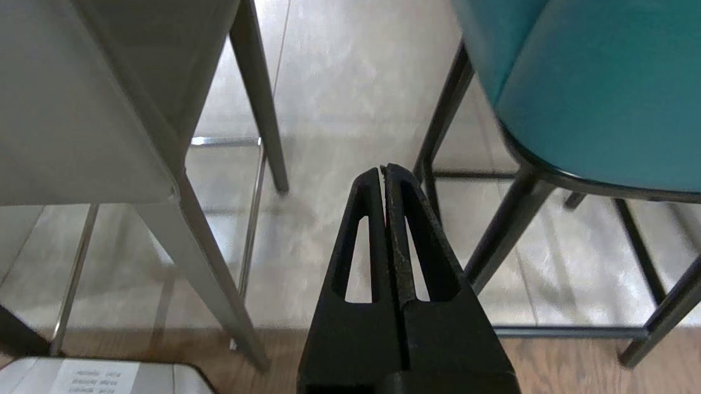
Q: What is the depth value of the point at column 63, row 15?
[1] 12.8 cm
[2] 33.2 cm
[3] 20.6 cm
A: 3
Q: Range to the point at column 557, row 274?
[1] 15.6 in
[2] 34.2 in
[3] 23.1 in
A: 2
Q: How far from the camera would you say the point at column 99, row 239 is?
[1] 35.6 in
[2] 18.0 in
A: 1
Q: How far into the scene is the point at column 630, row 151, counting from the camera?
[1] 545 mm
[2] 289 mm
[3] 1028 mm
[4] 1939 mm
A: 2
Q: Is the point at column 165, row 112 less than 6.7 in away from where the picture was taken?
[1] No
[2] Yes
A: 1
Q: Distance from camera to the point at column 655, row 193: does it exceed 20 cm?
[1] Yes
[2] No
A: 1
